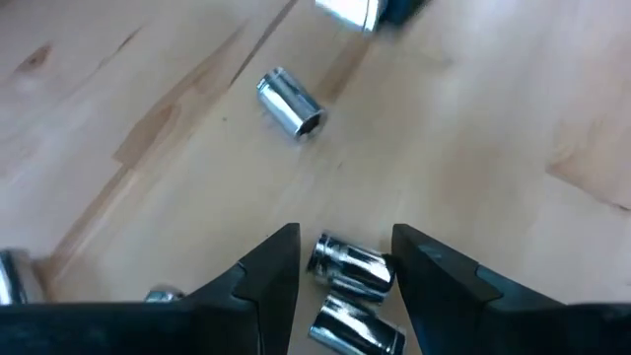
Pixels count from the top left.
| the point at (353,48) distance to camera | 14.4 cm |
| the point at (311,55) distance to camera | 14.2 cm |
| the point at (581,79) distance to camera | 14.1 cm |
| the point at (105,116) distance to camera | 12.8 cm |
